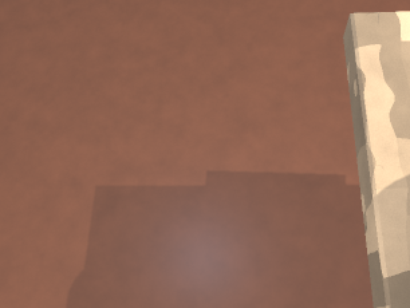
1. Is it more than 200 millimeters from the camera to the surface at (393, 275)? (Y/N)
Y
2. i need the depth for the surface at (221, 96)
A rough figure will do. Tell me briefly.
1214 millimeters.
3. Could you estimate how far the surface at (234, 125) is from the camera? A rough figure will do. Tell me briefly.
The camera is 1170 millimeters from the surface at (234, 125).
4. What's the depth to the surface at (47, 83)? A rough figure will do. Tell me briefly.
Roughly 1276 millimeters.
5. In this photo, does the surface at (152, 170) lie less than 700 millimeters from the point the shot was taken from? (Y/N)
N
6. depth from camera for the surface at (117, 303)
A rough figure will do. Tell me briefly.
I'd say 990 millimeters.
